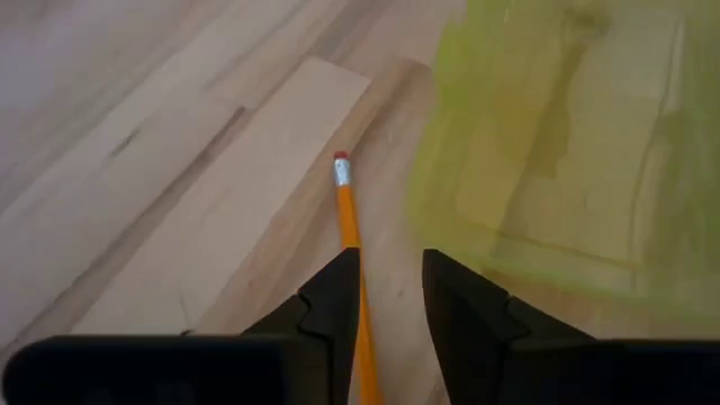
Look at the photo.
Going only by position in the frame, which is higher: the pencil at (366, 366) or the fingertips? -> the fingertips
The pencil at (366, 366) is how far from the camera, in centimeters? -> 13.8
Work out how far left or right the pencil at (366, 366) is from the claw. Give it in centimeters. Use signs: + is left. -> +0.9
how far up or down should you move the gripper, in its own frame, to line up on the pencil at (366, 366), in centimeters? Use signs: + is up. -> -4.9
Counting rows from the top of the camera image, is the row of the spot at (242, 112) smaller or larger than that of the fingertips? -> smaller
